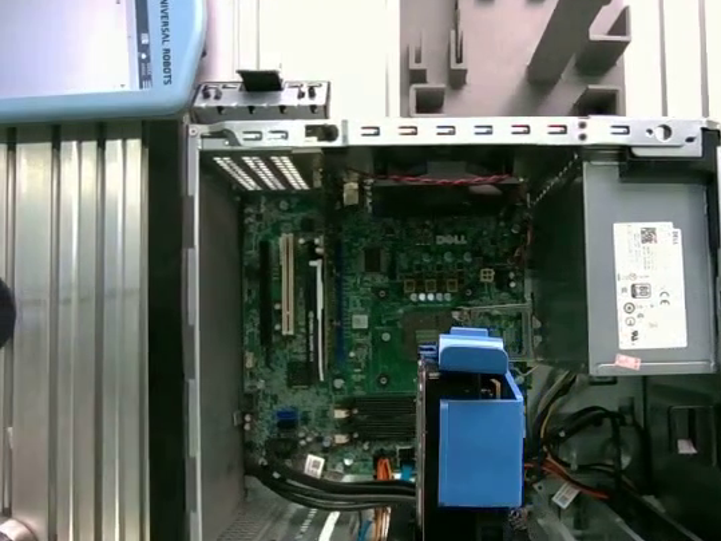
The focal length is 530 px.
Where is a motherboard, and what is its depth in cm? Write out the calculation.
Pixel: (352, 283)
Edge pixels: (245, 328), (531, 328)
Apparent span = 531 - 245 = 286 px
True span ≈ 24.4 cm
Distance = focal length × true span / apparent span = 530 × 24.4 / 286 = 45.2 cm
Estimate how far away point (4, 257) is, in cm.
46.6
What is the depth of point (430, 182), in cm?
31.8
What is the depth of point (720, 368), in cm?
31.9
